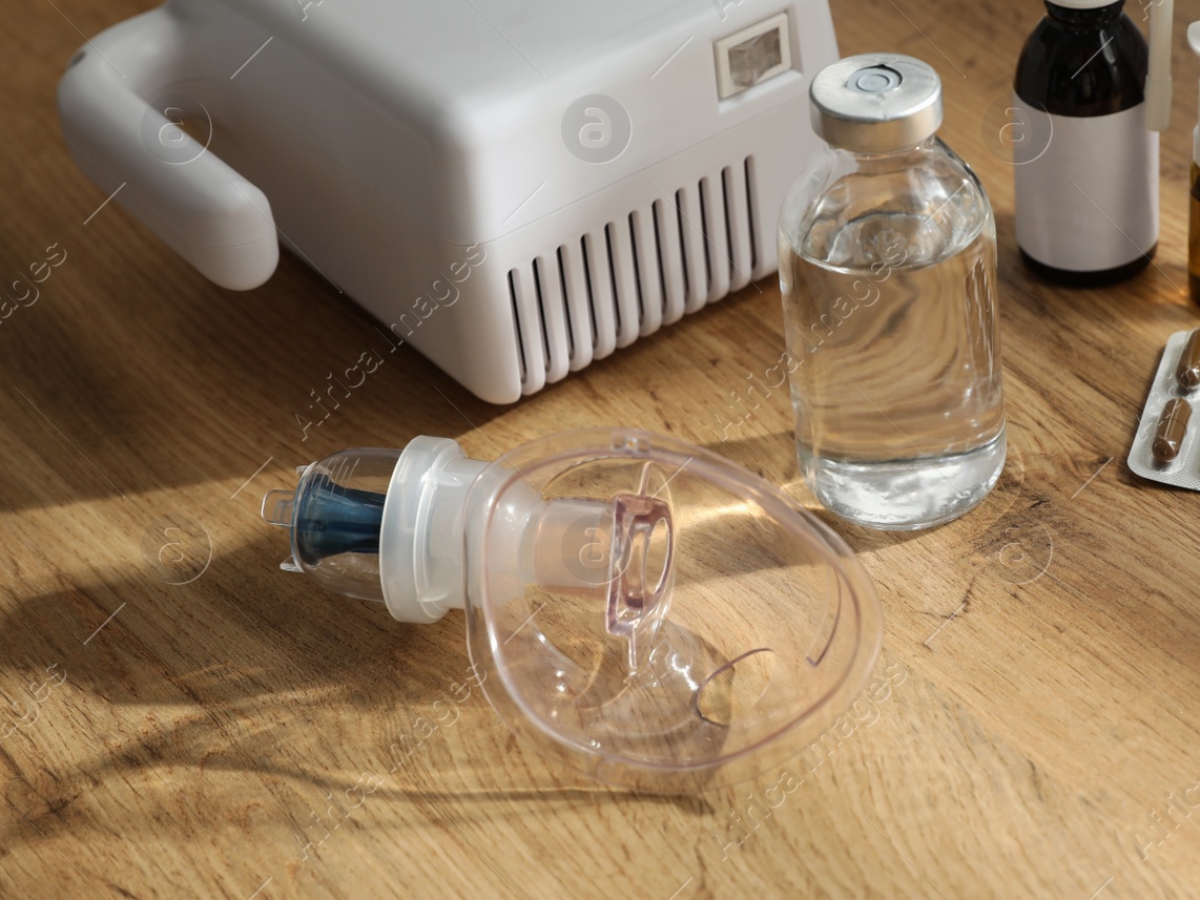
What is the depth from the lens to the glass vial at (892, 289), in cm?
81.3
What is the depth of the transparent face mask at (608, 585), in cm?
78.9
